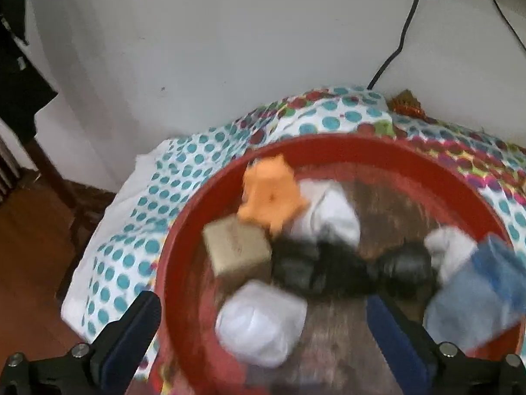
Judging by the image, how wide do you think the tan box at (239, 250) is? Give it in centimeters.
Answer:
Around 4.6 centimeters across.
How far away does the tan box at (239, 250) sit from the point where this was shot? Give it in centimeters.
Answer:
Approximately 19.6 centimeters.
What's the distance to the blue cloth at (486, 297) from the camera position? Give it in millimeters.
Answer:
124 millimeters, roughly.
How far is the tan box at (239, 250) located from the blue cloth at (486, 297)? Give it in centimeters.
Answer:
Roughly 18.2 centimeters in a straight line.
